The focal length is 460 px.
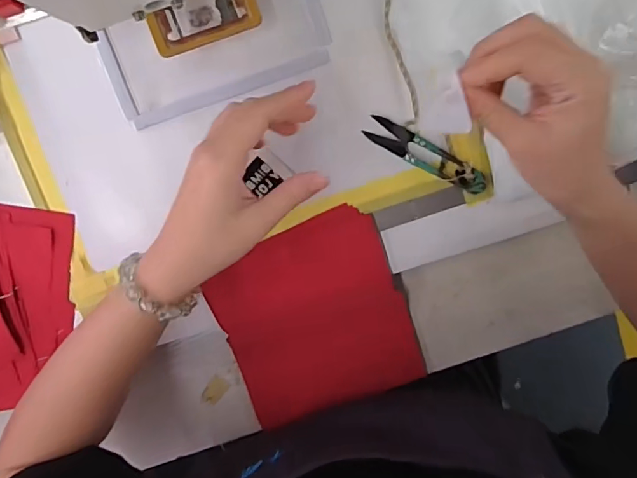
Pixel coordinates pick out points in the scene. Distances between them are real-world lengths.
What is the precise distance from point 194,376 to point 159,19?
30.0cm

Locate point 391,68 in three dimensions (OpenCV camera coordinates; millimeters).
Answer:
(58, -135, 366)

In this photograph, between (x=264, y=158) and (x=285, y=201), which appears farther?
(x=264, y=158)

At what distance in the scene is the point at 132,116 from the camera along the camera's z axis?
0.366 metres

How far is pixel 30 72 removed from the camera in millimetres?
362

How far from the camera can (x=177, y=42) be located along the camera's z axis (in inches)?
13.53

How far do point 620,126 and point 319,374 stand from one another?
314mm

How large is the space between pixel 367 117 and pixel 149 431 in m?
0.327

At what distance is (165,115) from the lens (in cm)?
36.9

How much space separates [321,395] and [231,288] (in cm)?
12.8

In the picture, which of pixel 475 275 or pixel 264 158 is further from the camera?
pixel 475 275

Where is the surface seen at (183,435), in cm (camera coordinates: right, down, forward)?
(-12.2, 17.8, 41.9)

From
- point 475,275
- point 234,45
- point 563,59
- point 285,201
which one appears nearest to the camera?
point 563,59

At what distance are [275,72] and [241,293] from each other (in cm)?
18.2

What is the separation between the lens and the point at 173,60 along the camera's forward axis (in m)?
0.359

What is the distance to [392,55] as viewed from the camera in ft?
1.197

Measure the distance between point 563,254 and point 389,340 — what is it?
0.173 metres

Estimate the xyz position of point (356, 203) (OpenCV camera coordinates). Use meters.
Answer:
(0.031, -0.029, 0.384)

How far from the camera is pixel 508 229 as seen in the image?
1.305 feet

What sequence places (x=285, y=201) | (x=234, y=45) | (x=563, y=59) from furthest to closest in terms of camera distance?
(x=234, y=45) > (x=285, y=201) > (x=563, y=59)

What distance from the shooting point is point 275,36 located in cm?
36.2

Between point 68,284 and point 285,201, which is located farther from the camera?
point 68,284

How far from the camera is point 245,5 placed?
33.8 centimetres
